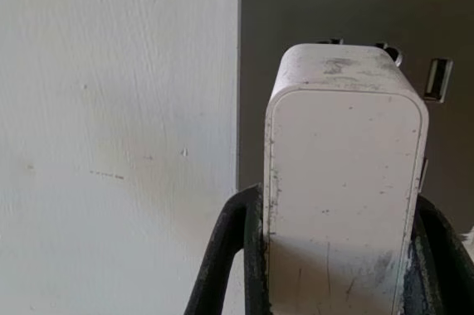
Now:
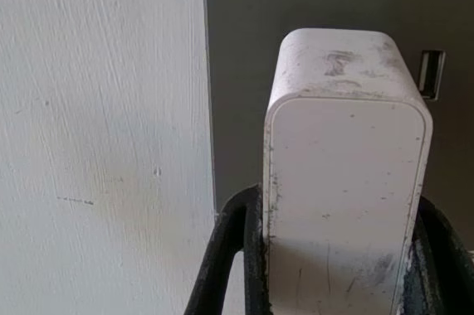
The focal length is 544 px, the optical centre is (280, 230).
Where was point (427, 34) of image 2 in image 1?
[437, 45]
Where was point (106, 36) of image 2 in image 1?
[144, 30]
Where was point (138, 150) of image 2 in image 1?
[167, 132]
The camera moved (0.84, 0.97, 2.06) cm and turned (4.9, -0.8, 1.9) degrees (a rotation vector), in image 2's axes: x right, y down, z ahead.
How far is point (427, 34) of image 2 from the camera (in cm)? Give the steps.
In image 1: (437, 45)
Lens distortion: small
With the camera's turn undone = (437, 45) rotated by (-4.9, 0.8, -1.9) degrees = (436, 90)
Shift in y = 90 − 34 = 56 px
Pixels from centre = 90 − 230 = -140 px
Depth = (focal length × move down − pixels from centre × move ahead) ÷ shift = (544 × 0.97 − (-140) × 2.06) ÷ 56 = (527.68 − (-288.4)) ÷ 56 = 816.08 ÷ 56 = 14.6 cm
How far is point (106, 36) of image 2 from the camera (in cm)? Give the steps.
In image 1: (144, 30)
Lens distortion: small
With the camera's turn undone = (144, 30) rotated by (-4.9, 0.8, -1.9) degrees = (150, 86)
Shift in y = 86 − 36 = 50 px
Pixels from centre = 86 − 230 = -144 px
Depth = (focal length × move down − pixels from centre × move ahead) ÷ shift = (544 × 0.97 − (-144) × 2.06) ÷ 50 = (527.68 − (-296.64)) ÷ 50 = 824.32 ÷ 50 = 16.5 cm
